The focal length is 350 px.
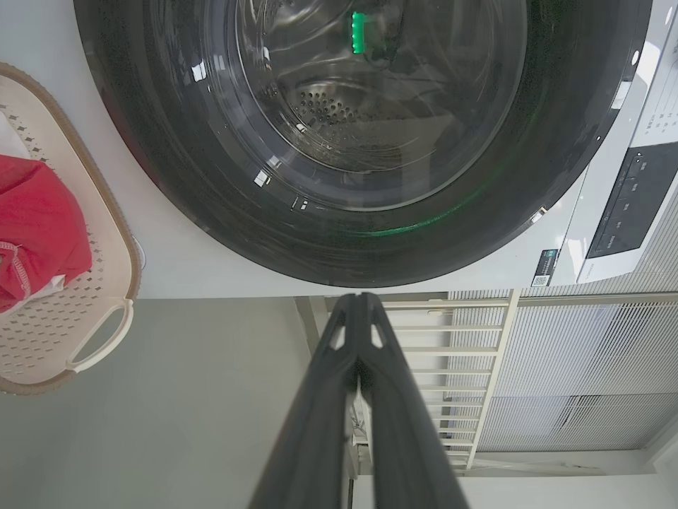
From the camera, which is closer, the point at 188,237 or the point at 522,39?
the point at 522,39

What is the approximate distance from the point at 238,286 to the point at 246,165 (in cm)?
18.0

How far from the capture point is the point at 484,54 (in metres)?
0.31

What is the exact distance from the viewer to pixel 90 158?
1.237ft

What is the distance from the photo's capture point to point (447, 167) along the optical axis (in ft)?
1.23

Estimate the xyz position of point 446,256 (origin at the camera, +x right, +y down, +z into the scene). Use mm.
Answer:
(122, 4, 382)

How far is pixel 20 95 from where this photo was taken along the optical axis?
336mm

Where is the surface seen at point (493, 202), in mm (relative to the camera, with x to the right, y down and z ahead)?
(159, -52, 344)

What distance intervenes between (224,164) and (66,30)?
178mm

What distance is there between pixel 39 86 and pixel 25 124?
45mm

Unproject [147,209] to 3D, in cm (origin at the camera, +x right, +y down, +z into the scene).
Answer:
(-22.8, -5.3, 41.9)

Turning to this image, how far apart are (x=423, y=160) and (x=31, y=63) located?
404mm

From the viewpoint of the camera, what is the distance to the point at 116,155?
379 mm

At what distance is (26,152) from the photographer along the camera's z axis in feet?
1.19

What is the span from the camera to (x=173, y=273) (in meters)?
0.48

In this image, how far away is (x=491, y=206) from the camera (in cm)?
34.6

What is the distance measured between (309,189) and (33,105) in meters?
0.29

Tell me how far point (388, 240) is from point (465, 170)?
0.380 ft

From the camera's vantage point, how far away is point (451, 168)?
37.3 cm
